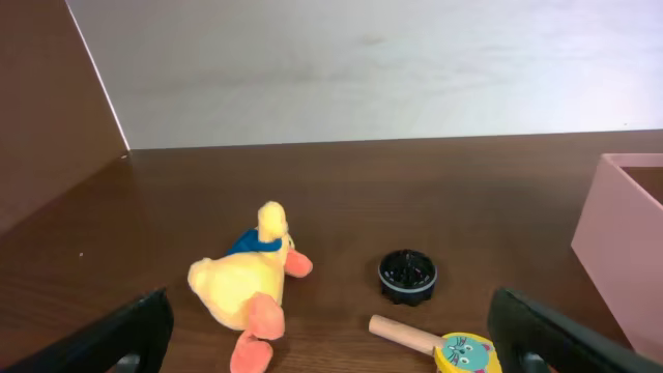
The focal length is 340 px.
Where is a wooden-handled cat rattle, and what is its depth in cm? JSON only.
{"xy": [461, 351], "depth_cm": 23.8}
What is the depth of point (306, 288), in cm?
33.0
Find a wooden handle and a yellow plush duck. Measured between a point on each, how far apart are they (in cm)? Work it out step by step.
Wooden handle: at (410, 337), depth ≈ 25.8 cm
Yellow plush duck: at (235, 281), depth ≈ 26.7 cm
Offset across the image ≈ 14.3 cm
Depth offset = 26.7 - 25.8 = 0.9 cm
Straight-line distance = sqrt(offset across the image^2 + depth offset^2) = sqrt(14.3^2 + 0.9^2) = 14.3 cm
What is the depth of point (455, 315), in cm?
28.5
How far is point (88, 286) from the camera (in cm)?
36.4
